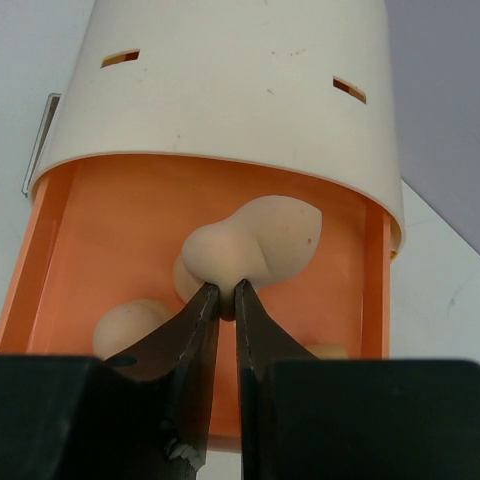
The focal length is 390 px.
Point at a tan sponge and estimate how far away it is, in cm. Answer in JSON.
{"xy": [270, 238], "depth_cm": 14.4}
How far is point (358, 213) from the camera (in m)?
0.24
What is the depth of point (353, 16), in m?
0.21
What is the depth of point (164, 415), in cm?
5.2
